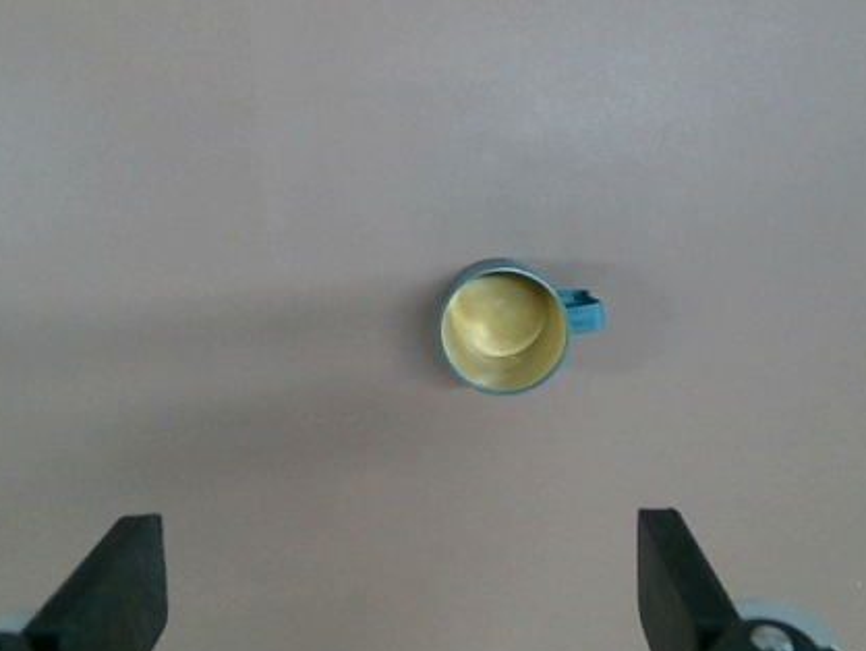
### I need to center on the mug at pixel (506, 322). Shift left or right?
Right

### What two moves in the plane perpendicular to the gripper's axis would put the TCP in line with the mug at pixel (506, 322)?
5.3 centimeters right, 5.6 centimeters down

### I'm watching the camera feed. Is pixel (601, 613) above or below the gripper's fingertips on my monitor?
Below

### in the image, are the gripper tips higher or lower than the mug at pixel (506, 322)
Lower

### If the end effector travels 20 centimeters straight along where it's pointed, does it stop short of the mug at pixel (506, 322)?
Yes

